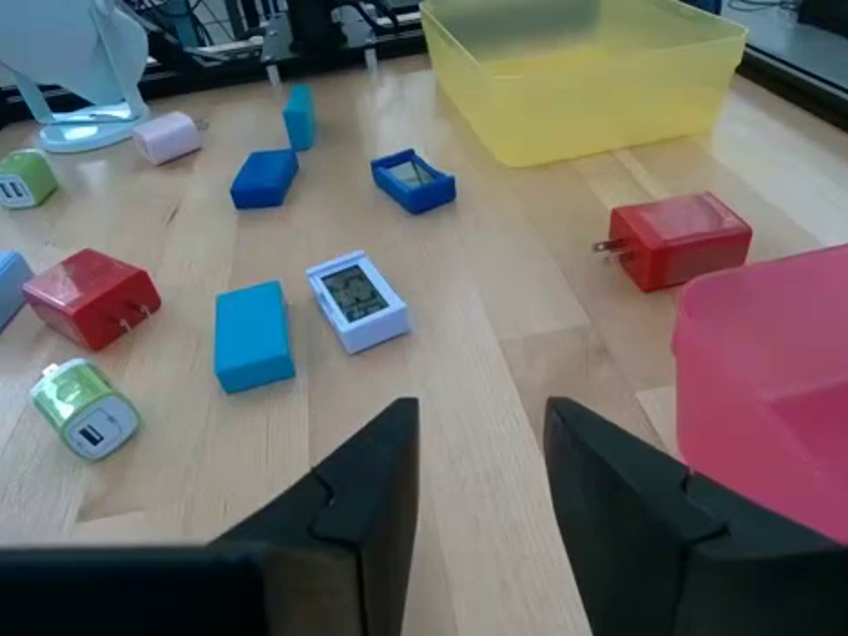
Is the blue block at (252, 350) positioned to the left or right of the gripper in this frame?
That's left.
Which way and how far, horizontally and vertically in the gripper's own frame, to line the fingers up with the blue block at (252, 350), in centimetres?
Aligning the claw with the blue block at (252, 350) in gripper coordinates takes 9.6 centimetres to the left and 5.3 centimetres down.
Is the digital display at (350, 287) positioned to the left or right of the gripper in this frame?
That's left.
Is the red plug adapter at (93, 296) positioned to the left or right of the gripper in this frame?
That's left.
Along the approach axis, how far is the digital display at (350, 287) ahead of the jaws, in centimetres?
20.0 centimetres along the approach axis.
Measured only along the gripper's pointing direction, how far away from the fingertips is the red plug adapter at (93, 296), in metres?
0.197 metres along the approach axis.
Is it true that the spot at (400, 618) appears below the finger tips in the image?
Yes.
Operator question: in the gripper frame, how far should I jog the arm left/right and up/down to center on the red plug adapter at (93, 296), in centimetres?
It's 18.9 centimetres to the left and 3.8 centimetres down.
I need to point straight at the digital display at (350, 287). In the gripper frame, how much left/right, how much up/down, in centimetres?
To center the digital display at (350, 287) on the tool axis, the gripper moves 5.5 centimetres to the left and 3.4 centimetres down.
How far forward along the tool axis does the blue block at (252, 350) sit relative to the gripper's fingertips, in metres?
0.159 metres or so.
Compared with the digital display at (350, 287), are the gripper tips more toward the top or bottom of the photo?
The gripper tips are nearer the bottom of the photo than the digital display at (350, 287).
